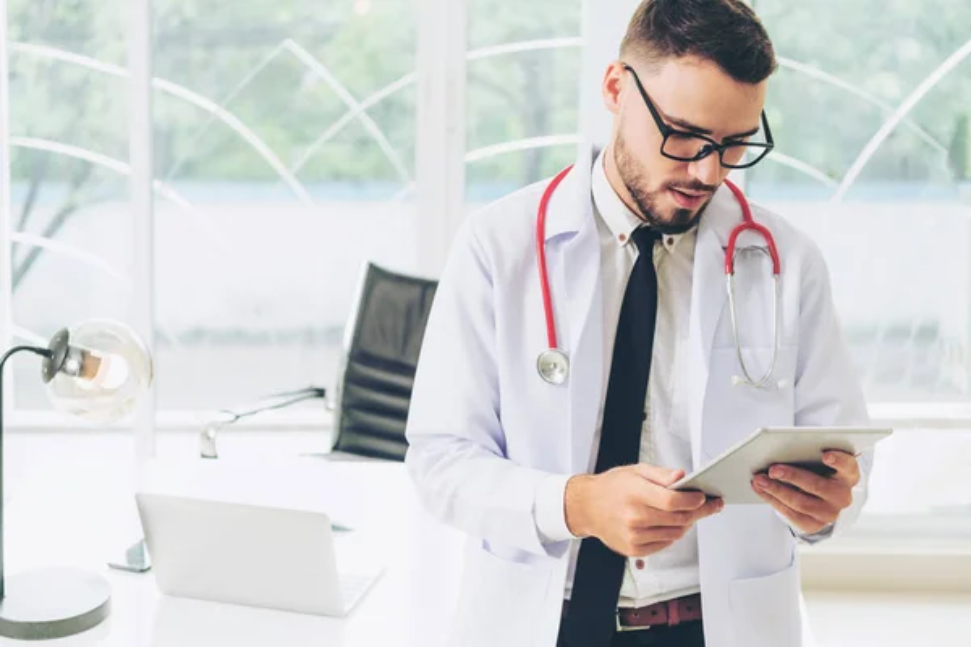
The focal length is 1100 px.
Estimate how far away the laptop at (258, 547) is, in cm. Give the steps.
Opposite edges: (144, 541), (381, 572)
True size ≈ 34.4 cm
Apparent size = √((381 - 144)² + (572 - 541)²) = 239 px
Depth = focal length × true size / apparent size = 1100 × 34.4 / 239 = 158.3 cm
